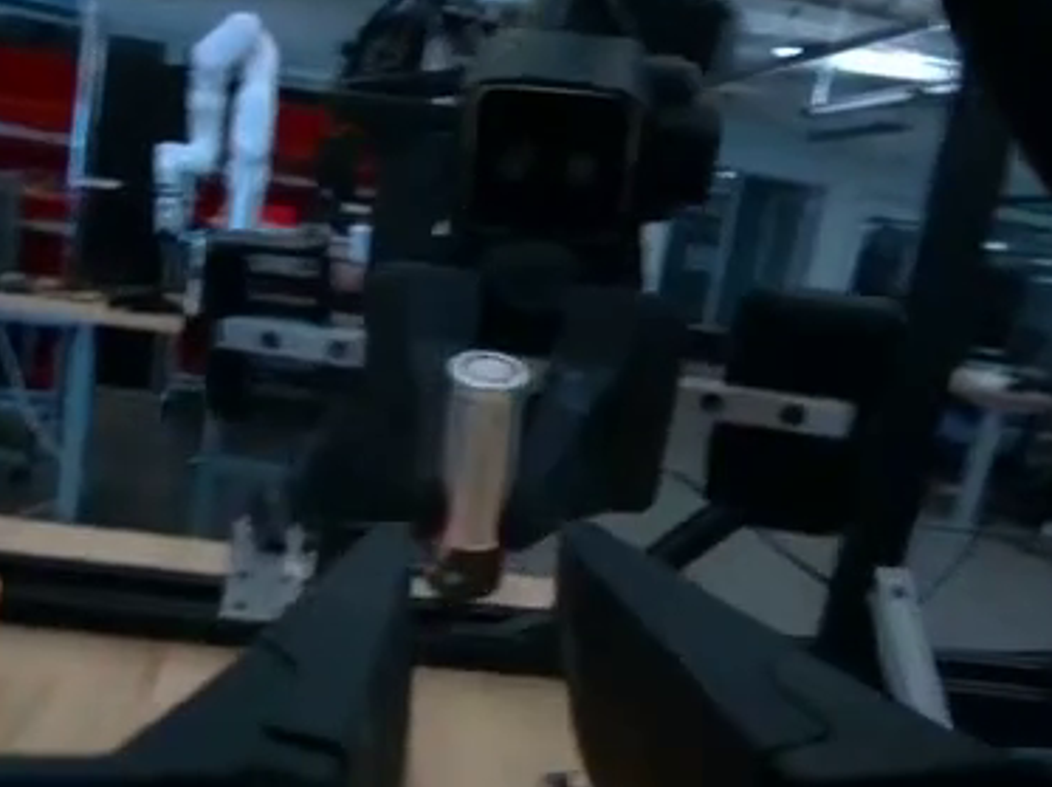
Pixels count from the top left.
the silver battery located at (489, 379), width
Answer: 1.3cm
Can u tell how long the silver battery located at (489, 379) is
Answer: 3.8cm
